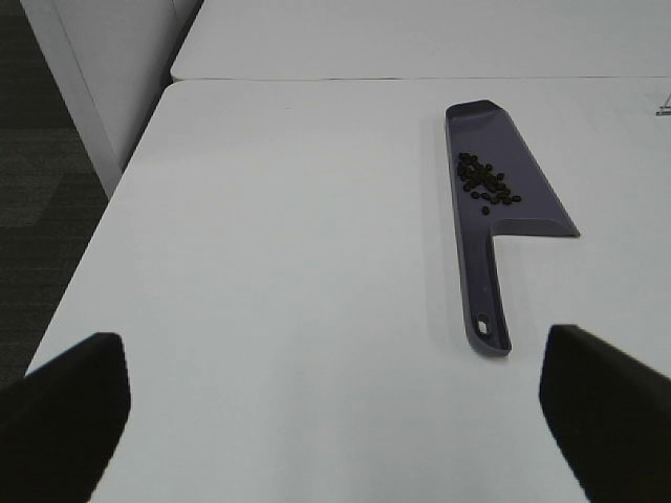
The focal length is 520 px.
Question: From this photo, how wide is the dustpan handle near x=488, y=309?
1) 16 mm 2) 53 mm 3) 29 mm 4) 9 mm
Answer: 3

